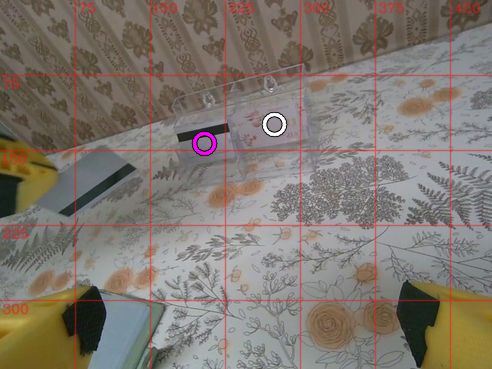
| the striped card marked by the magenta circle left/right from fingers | Left 2.5 inches |
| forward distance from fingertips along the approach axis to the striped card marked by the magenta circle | 13.8 inches |
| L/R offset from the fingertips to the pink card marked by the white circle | Right 1.4 inches |
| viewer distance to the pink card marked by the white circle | 15.5 inches |
